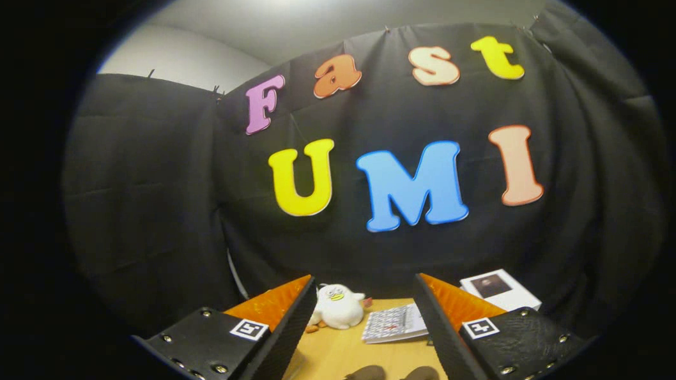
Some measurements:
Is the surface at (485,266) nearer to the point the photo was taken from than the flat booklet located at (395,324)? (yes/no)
No
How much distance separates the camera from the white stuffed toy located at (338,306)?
58.2 centimetres
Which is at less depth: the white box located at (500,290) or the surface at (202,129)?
The white box located at (500,290)
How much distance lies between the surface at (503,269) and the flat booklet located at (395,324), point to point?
45.3 centimetres
